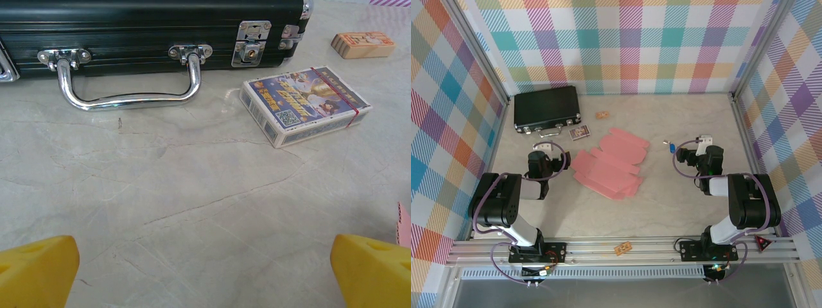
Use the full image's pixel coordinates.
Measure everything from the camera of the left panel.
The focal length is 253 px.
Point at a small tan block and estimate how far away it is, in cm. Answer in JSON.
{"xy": [363, 43], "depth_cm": 26.8}
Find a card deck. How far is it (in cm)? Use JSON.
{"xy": [305, 104], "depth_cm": 19.3}
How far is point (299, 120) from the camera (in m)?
0.181
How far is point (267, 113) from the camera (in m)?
0.183
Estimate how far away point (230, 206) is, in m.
0.156
